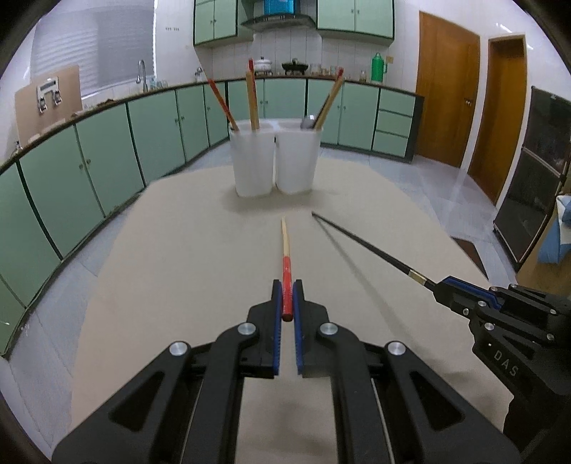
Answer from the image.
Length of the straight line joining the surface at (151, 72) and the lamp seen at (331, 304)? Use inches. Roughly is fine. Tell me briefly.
I can't find the lamp in this picture.
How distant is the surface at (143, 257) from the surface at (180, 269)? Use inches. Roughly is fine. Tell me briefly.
That's roughly 3 inches.
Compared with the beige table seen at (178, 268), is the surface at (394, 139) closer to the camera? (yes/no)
no
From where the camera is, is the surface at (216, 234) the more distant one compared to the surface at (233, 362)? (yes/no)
yes
